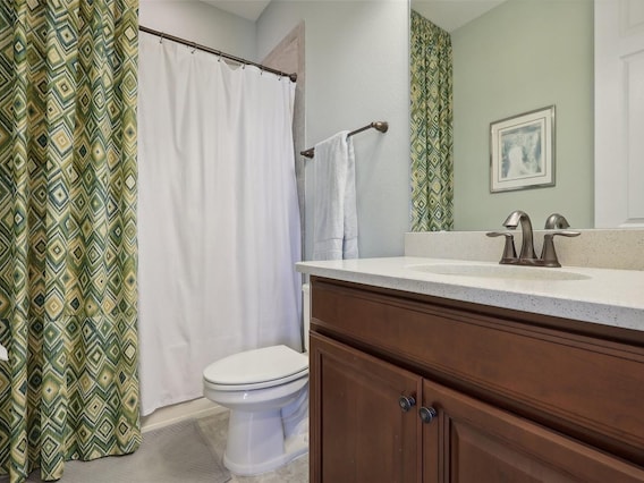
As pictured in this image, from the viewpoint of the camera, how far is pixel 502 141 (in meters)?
1.12

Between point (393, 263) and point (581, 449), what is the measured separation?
671 millimetres

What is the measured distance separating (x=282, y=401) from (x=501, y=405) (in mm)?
992

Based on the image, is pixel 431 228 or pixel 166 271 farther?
pixel 166 271

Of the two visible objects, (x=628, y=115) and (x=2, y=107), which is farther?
(x=2, y=107)

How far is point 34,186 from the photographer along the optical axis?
4.46 ft

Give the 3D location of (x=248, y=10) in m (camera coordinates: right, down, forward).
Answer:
(-0.53, -1.67, 2.38)

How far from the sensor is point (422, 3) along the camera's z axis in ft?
4.30

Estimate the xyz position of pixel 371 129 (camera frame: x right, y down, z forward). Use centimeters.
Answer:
(22, -51, 151)

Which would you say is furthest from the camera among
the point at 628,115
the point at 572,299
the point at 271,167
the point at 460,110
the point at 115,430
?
the point at 271,167

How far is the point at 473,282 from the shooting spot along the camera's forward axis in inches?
25.1

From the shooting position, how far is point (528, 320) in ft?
1.76

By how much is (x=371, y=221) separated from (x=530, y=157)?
2.20 feet

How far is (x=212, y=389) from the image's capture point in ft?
4.29

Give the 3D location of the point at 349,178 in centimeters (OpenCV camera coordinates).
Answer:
(13, -30, 158)

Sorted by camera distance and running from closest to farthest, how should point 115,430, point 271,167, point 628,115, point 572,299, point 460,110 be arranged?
1. point 572,299
2. point 628,115
3. point 460,110
4. point 115,430
5. point 271,167

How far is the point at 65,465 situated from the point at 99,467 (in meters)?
0.15

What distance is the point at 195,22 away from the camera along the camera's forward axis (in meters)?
2.26

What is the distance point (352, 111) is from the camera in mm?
1636

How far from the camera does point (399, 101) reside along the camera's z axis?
1.40 meters

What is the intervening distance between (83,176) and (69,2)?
700 mm

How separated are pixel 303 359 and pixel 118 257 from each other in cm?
96

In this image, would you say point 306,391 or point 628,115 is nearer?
point 628,115
